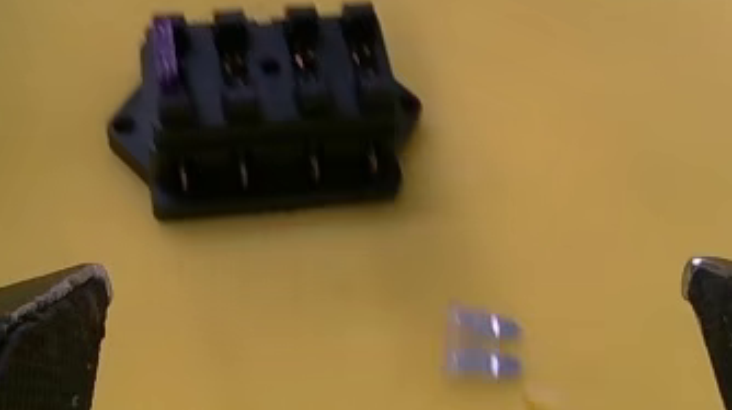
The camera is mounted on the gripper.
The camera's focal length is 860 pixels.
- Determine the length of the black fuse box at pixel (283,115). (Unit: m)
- 0.079 m
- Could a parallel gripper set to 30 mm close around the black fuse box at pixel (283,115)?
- no
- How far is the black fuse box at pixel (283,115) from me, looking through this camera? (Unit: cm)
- 20.7 cm
